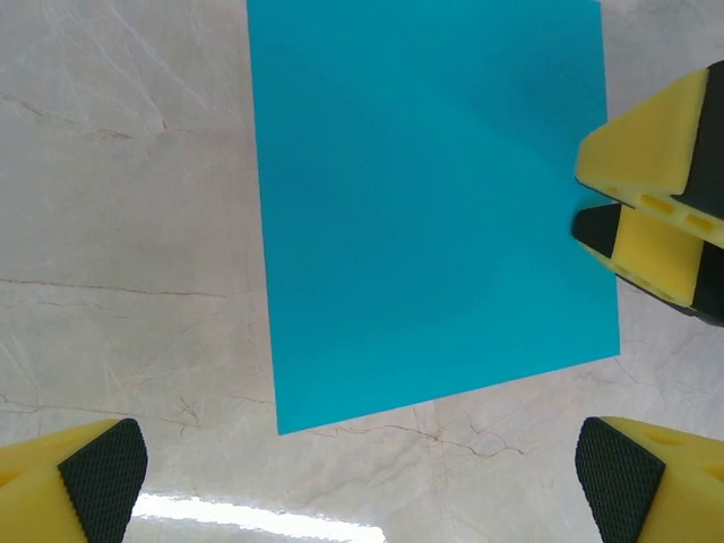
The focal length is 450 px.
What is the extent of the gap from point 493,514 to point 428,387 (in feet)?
0.236

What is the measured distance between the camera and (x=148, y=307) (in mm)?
143

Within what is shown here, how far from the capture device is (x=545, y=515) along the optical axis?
21.6 centimetres

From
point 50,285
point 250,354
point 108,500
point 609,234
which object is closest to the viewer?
point 108,500

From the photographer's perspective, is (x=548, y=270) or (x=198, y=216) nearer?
(x=198, y=216)

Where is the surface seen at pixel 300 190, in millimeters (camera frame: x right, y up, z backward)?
(-21, 31, -165)

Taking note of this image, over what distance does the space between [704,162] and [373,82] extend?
0.116 m

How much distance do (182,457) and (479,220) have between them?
15.1cm

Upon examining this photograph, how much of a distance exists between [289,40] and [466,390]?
0.526ft

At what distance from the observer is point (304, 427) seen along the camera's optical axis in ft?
0.541

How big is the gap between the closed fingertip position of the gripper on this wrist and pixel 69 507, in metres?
0.052

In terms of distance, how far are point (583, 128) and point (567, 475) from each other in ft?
0.584

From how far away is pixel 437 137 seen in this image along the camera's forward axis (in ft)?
0.626

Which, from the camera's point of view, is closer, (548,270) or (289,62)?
(289,62)

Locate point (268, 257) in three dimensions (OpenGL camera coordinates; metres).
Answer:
(-0.031, 0.006, -0.160)

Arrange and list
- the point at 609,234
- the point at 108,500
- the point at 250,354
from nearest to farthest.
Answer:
the point at 108,500 < the point at 250,354 < the point at 609,234

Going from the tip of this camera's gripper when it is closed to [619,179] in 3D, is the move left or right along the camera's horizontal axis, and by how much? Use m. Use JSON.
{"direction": "right", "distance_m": 0.077}

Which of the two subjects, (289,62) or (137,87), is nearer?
(137,87)

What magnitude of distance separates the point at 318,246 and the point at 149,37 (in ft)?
0.292

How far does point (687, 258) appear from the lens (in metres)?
0.201

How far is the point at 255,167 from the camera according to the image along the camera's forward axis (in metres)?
0.158

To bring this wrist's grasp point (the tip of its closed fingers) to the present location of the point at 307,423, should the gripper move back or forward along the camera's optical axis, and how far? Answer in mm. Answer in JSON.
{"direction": "forward", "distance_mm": 73}

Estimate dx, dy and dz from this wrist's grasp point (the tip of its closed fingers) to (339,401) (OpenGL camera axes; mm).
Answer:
(-7, -14, -78)

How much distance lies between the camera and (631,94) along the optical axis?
0.246 m

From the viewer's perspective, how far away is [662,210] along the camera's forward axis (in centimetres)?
13.1

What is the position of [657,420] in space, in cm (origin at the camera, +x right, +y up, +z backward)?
(17.4, -8.5, -25.3)

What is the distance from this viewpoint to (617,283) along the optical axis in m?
0.239
